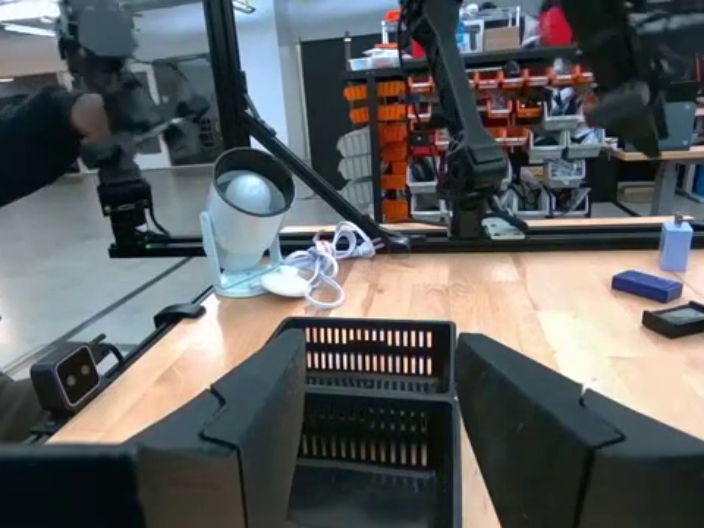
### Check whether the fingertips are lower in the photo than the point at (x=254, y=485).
no

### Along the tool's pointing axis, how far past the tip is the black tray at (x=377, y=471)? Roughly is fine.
16 centimeters

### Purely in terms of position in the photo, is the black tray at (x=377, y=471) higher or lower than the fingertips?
lower

